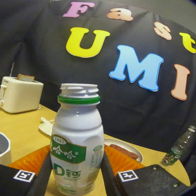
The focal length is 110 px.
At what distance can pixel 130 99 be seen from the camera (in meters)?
0.678

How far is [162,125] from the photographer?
2.134ft

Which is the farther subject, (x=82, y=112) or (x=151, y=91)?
(x=151, y=91)

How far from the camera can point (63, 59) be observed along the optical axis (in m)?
0.729

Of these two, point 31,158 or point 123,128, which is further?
point 123,128

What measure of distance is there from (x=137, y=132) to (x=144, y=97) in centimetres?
25.7

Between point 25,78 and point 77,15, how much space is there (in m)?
0.770

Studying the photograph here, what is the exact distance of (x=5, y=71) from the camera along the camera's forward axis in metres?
0.698

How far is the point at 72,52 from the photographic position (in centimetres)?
72.1

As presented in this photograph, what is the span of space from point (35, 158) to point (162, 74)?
0.784 metres

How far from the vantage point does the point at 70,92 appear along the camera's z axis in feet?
0.302

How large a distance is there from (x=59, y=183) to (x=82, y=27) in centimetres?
96.1

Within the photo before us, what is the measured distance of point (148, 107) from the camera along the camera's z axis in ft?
2.179

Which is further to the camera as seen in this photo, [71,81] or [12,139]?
[71,81]

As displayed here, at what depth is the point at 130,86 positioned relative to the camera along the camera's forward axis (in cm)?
67.7

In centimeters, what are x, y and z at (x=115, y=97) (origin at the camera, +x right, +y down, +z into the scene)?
(10.7, -0.5, 69.0)

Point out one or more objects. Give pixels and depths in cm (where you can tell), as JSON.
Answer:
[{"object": "toaster", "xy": [20, 93], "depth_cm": 39.8}, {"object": "orange coaster", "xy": [30, 161], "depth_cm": 8.1}, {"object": "small clear bottle", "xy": [180, 147]}, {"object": "plate", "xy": [128, 148], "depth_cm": 36.9}]

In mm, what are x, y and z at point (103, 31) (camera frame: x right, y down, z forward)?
(60, -544, 692)
